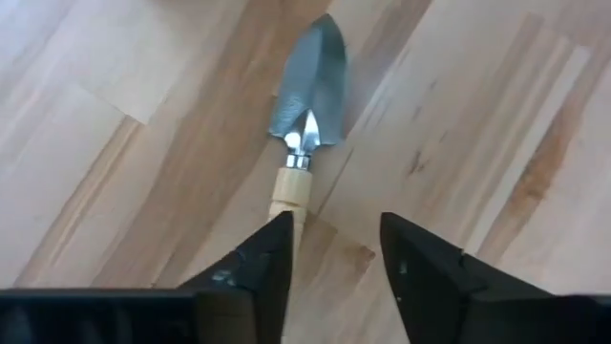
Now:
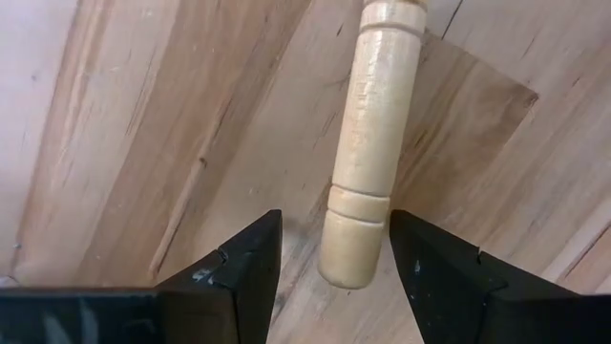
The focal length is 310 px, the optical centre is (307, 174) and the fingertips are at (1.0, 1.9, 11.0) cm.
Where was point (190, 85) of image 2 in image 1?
[152, 234]
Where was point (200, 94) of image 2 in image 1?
[159, 239]
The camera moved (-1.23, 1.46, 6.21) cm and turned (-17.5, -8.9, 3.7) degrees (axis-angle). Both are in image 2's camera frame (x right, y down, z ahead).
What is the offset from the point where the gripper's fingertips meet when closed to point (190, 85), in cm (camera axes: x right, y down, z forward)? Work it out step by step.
Match in image 1: (152, 234)
Lens distortion: small
Corrected for the turn = (152, 234) rotated by (17.5, 8.9, -3.7) degrees = (211, 145)
Disparity in y = 145 - 85 = 60 px
Pixels from centre = 145 - 174 = -29 px
Depth = (focal length × move down - pixels from centre × move ahead) / disparity = (310 × 1.46 - (-29) × 6.21) / 60 = (452.6 - (-180.09)) / 60 = 632.69 / 60 = 10.5 cm
Right of the camera = (x - centre x) × depth / focal length = (190 - 307) × 10.5 / 310 = -4.0 cm
Down from the camera = (y - centre y) × depth / focal length = (85 - 174) × 10.5 / 310 = -3.0 cm
From the fingertips = (right, down, depth) - fingertips = (-4.0, -3.0, 10.5) - (1.0, 1.9, 11.0) = (-5.0, -4.9, -0.5) cm
Between the fingers? no
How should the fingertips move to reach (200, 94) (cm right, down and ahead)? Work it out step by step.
Match in image 1: (159, 239)
Lens distortion: small
Corrected for the turn = (159, 239) rotated by (17.5, 8.9, -3.7) degrees = (218, 149)
Disparity in y = 149 - 94 = 55 px
Pixels from centre = 149 - 174 = -25 px
Depth = (focal length × move down - pixels from centre × move ahead) / disparity = (310 × 1.46 - (-25) × 6.21) / 55 = (452.6 - (-155.25)) / 55 = 607.85 / 55 = 11.1 cm
Right of the camera = (x - centre x) × depth / focal length = (200 - 307) × 11.1 / 310 = -3.8 cm
Down from the camera = (y - centre y) × depth / focal length = (94 - 174) × 11.1 / 310 = -2.9 cm
From the fingertips = (right, down, depth) - fingertips = (-3.8, -2.9, 11.1) - (1.0, 1.9, 11.0) = (-4.8, -4.8, 0.1) cm
Between the fingers? no
